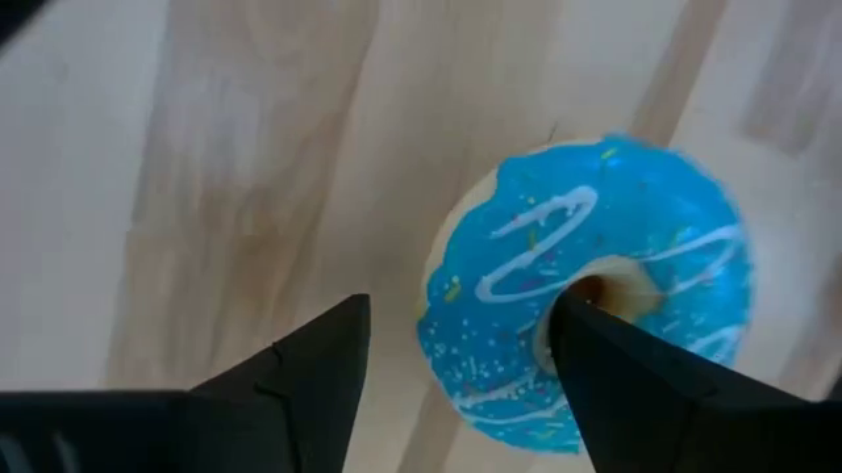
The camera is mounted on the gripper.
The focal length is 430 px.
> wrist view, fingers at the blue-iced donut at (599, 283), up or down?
up
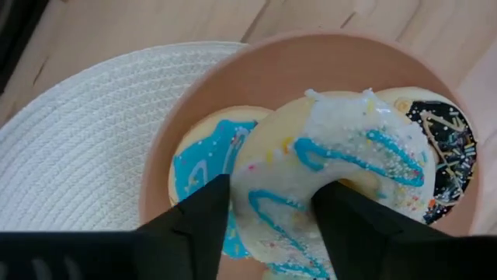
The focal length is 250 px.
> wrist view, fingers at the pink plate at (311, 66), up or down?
up
